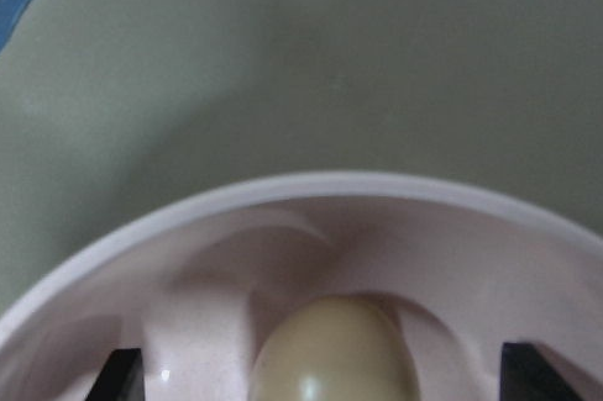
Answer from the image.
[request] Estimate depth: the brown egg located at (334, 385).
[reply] 13.3 cm
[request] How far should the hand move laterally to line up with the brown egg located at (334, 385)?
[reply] right: 0.2 cm
